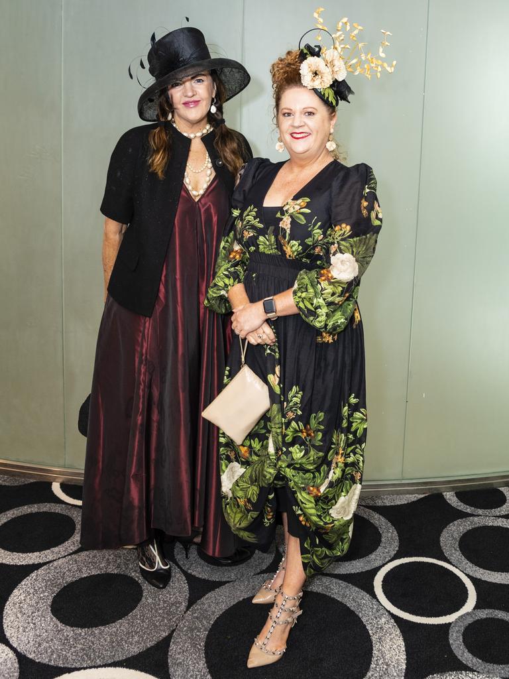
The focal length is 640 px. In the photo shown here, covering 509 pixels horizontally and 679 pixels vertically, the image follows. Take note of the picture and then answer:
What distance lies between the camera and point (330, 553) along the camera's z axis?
6.12ft

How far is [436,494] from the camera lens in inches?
113

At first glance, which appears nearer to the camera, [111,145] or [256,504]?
[256,504]

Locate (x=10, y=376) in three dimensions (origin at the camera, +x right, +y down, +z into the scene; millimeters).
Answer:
(-1136, 174, 2955)

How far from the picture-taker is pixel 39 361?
2908 mm

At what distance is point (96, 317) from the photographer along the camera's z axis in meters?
2.81

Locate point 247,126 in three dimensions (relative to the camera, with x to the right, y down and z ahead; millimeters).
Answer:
(-28, -868, 2588)

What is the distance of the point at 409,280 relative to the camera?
9.04ft

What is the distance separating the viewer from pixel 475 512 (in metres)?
2.68

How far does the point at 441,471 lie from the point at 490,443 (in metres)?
0.27

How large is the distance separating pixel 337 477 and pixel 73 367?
1525mm

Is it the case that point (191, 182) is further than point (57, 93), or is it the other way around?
point (57, 93)

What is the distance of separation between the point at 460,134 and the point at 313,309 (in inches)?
57.0

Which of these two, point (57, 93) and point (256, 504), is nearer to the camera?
point (256, 504)

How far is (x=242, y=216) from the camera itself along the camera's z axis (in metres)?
1.88

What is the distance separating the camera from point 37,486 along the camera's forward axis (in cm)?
287

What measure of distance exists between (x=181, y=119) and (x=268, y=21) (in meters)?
0.79

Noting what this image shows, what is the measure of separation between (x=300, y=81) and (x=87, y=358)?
1638mm

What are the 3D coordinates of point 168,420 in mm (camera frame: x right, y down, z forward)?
(-283, 266, 2082)

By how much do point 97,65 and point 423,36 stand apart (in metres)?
1.32

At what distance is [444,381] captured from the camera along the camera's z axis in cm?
287
